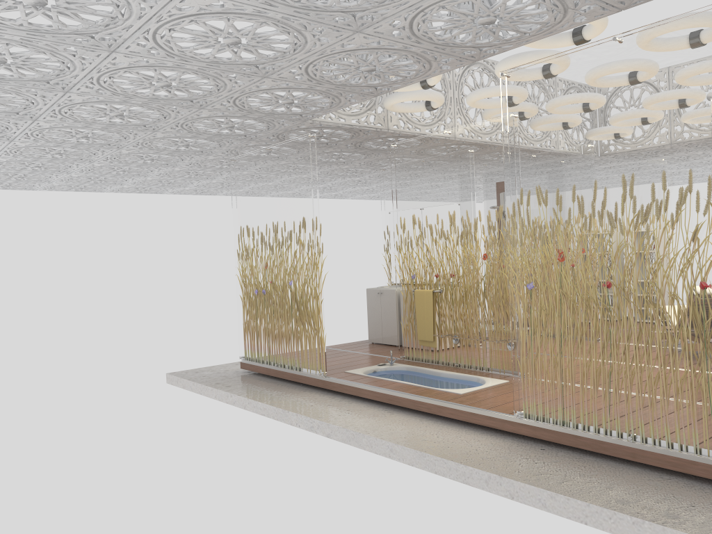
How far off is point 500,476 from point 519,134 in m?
2.39

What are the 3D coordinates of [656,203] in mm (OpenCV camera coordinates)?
(1833, -389, 3767)

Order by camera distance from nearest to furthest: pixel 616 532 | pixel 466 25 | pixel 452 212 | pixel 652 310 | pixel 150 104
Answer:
1. pixel 616 532
2. pixel 652 310
3. pixel 466 25
4. pixel 150 104
5. pixel 452 212

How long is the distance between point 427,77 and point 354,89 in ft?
2.26

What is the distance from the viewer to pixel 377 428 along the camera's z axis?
202 inches

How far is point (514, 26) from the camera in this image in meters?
4.20

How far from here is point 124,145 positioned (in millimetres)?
7733

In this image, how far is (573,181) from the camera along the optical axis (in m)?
4.19

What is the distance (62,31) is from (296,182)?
124 inches

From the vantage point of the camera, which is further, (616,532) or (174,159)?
(174,159)

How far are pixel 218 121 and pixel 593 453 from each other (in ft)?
16.0

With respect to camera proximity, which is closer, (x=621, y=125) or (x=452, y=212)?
(x=621, y=125)

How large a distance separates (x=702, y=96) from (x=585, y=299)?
4.64 feet

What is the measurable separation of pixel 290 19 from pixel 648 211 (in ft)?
8.35

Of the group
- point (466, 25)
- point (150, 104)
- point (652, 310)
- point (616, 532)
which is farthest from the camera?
point (150, 104)

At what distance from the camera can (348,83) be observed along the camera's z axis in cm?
541

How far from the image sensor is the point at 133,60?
454cm

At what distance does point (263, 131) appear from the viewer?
7236 millimetres

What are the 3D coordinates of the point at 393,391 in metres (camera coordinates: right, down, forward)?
(0.35, 1.17, 5.80)

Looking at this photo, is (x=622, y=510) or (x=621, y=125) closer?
(x=622, y=510)

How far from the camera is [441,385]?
6.12m

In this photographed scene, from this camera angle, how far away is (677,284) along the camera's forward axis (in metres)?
3.69

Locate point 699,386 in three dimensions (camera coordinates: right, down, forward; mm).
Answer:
(2018, 700, 3620)
